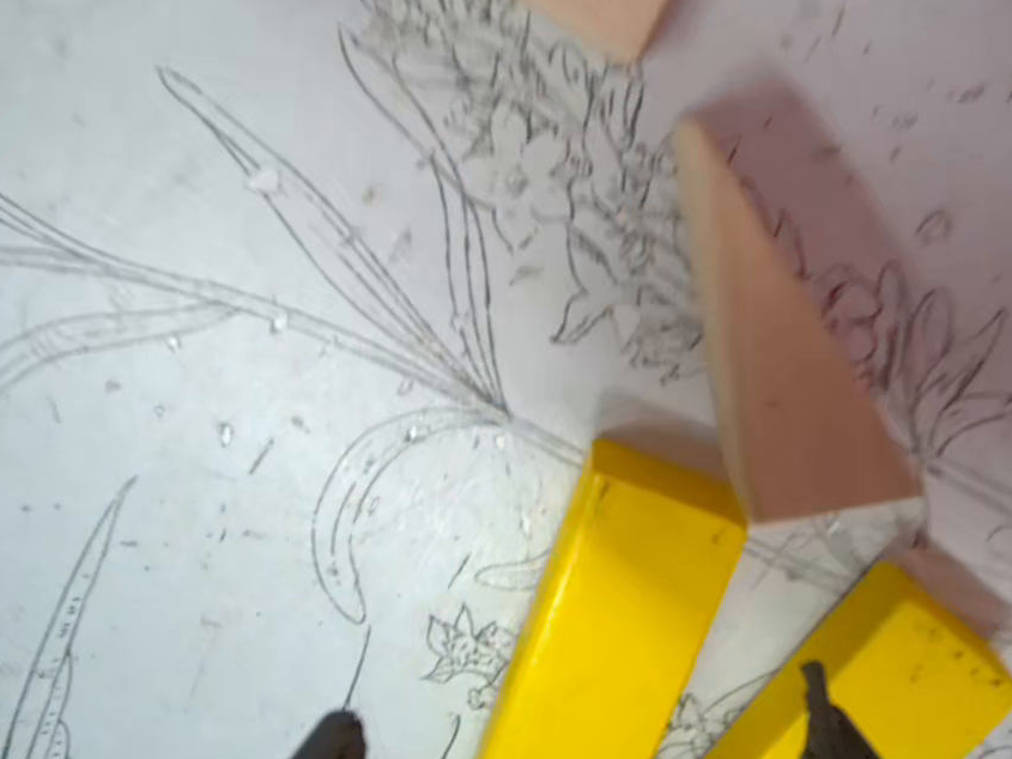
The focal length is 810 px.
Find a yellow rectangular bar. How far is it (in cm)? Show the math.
Position in the image: (653, 530)
Edges: (508, 668), (667, 728)
Size in the image = sqrt((667 - 508)**2 + (728 - 668)**2) = 170 px
Actual size ~ 3.1 cm
Depth = focal length * actual size / size in the image = 810 * 3.1 / 170 = 14.8 cm
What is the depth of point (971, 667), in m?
0.148
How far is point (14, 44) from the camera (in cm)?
14.2
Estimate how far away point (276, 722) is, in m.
0.168
